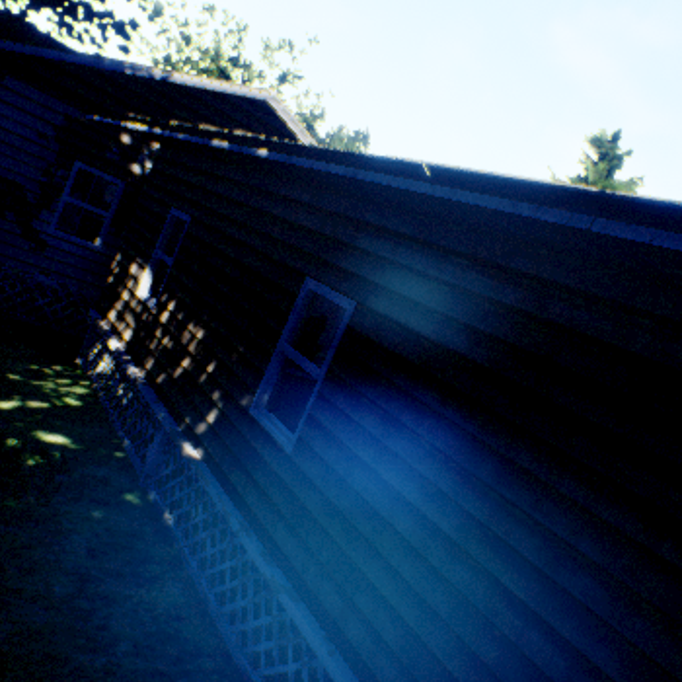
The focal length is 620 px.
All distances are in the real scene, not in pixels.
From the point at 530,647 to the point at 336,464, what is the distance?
236 centimetres

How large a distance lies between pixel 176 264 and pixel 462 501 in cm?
701

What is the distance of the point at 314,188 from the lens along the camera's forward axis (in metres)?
7.16

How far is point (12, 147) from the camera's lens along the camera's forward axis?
12899 millimetres

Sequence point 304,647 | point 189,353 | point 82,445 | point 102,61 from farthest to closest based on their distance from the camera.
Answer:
1. point 102,61
2. point 82,445
3. point 189,353
4. point 304,647

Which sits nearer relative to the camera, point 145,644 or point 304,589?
point 304,589

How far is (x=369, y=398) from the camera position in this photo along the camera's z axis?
5.35 m

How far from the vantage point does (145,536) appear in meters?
7.47

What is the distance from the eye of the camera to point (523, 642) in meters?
3.57

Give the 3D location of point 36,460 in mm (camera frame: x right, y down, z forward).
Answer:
(-3819, 1527, 8212)

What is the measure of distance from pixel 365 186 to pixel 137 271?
7.99 m

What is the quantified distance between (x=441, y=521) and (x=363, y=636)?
113 centimetres

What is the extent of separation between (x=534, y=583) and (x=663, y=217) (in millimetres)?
2368

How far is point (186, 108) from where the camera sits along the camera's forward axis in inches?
558

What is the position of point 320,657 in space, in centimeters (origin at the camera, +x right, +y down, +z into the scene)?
(-15, 245, 476)

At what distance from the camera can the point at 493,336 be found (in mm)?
4433

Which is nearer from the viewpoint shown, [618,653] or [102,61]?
[618,653]

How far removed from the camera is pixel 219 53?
6135 centimetres

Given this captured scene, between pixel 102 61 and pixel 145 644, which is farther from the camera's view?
pixel 102 61

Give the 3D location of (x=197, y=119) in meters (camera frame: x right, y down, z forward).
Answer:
(-3.11, -4.87, 14.37)

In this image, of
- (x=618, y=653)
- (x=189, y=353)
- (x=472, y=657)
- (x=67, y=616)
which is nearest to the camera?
(x=618, y=653)

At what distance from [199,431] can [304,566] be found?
2835mm

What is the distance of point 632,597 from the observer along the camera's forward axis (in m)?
3.14
